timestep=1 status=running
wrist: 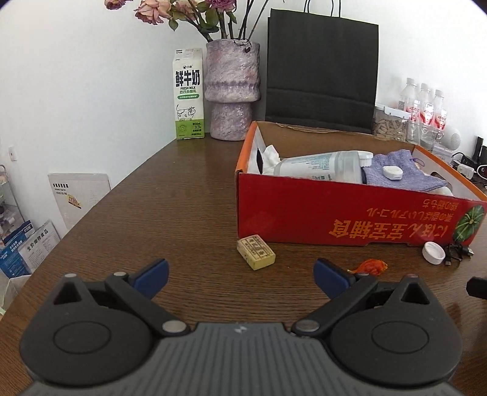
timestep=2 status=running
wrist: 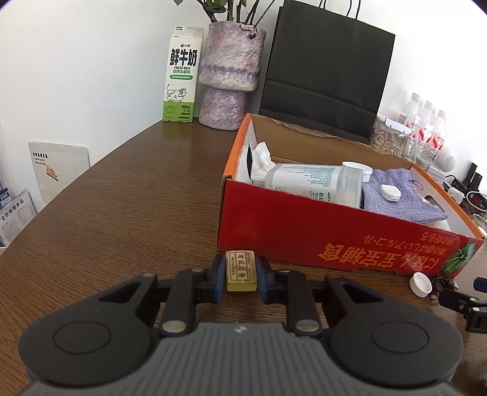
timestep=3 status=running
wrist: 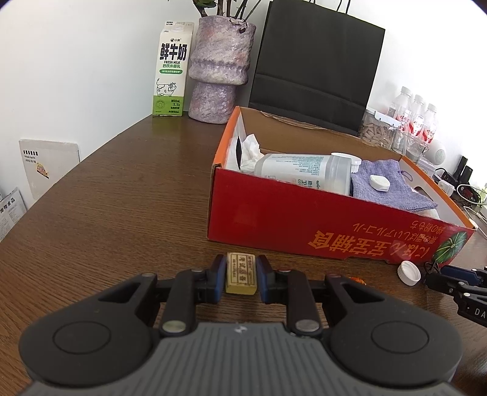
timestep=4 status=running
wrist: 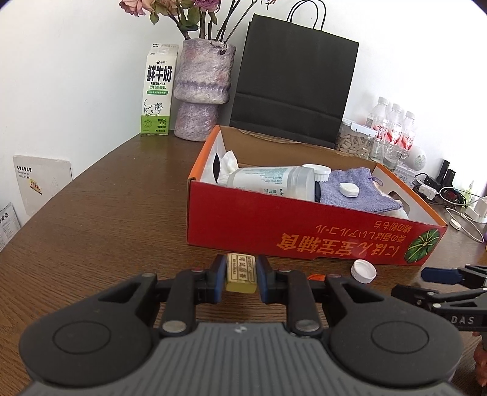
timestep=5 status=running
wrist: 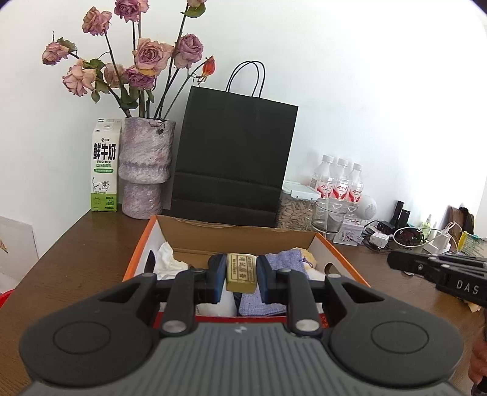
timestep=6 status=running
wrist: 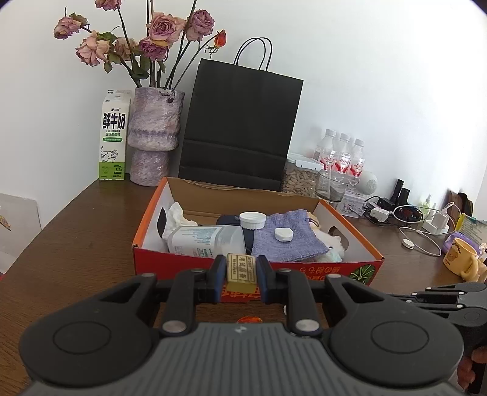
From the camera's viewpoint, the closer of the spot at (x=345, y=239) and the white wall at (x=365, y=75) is the spot at (x=345, y=239).
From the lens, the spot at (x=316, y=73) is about 58 centimeters away.
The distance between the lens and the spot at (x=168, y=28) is 32 centimeters.
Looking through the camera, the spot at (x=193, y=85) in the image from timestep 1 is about 48 centimeters away.
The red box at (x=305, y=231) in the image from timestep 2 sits 17 centimeters from the camera.
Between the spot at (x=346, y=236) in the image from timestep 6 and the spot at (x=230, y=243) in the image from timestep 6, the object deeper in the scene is the spot at (x=346, y=236) in the image from timestep 6.
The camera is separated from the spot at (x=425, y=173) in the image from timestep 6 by 79 centimeters.
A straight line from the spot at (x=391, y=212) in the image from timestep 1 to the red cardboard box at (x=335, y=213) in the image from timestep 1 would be 6 centimeters long.
